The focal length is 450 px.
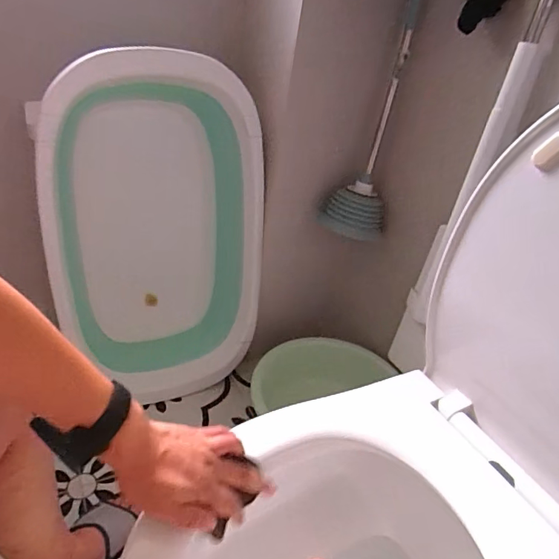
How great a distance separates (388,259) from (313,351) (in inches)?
11.32

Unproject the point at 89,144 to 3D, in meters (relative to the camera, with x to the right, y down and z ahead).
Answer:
(-0.445, -0.315, 1.040)

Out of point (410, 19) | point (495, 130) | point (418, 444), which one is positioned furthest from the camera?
point (410, 19)

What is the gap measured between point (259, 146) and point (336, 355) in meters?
0.51

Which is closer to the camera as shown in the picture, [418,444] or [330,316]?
[418,444]

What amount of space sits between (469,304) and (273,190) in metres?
0.76

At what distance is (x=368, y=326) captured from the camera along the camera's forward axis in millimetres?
1067

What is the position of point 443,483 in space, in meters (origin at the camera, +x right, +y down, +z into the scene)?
(0.188, 0.234, 0.529)

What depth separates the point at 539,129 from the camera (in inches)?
18.53

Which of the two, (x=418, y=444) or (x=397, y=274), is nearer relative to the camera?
(x=418, y=444)

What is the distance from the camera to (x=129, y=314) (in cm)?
123.3

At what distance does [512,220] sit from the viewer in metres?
0.54

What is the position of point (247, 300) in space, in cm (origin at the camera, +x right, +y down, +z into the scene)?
(-8.5, 5.5, 116.8)

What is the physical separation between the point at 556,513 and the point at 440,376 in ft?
0.67

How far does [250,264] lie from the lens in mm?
1143

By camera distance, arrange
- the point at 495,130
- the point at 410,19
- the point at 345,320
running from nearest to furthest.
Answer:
1. the point at 495,130
2. the point at 410,19
3. the point at 345,320

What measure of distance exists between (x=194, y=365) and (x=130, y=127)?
597 millimetres

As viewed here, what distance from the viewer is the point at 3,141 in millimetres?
1045

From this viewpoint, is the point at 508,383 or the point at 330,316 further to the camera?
the point at 330,316

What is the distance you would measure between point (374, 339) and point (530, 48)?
63.2 centimetres

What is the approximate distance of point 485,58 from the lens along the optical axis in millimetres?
785

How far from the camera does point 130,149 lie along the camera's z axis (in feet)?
3.51

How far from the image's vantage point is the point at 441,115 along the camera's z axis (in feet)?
2.84
